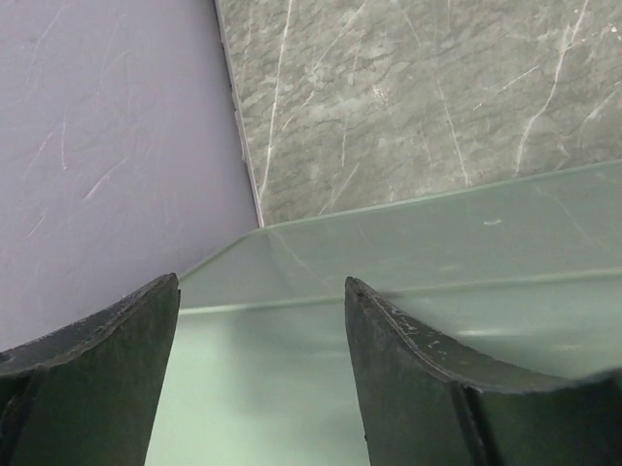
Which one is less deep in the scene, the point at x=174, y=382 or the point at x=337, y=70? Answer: The point at x=174, y=382, it seems.
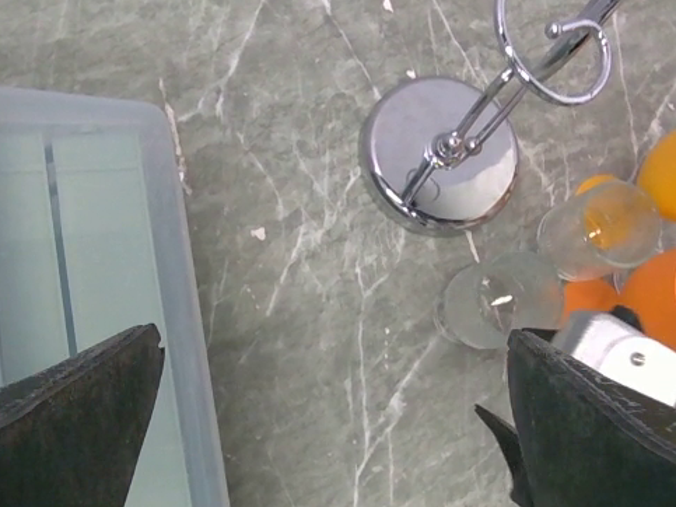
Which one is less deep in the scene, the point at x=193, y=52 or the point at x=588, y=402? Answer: The point at x=588, y=402, it seems.
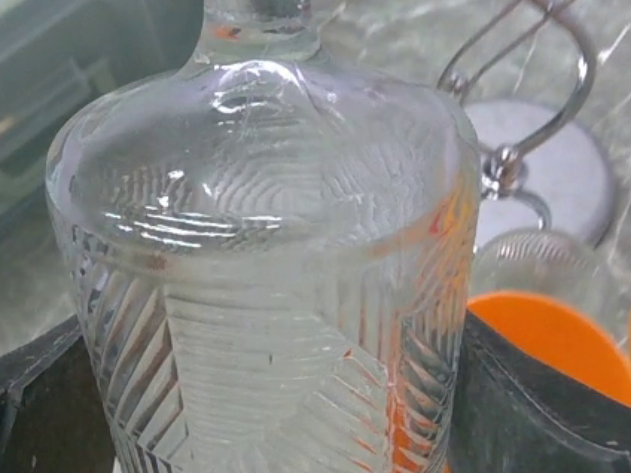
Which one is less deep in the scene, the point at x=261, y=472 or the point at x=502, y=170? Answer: The point at x=261, y=472, it seems.
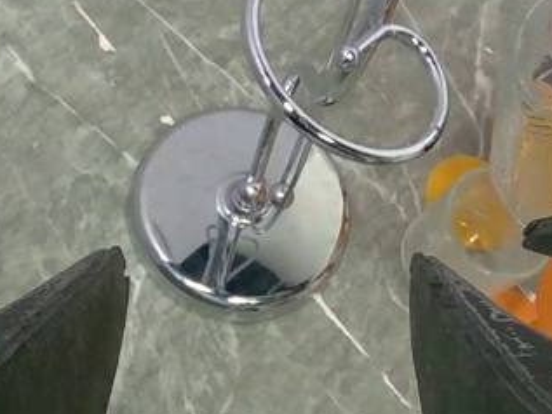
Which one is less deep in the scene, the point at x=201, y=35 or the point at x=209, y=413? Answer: The point at x=209, y=413, it seems.
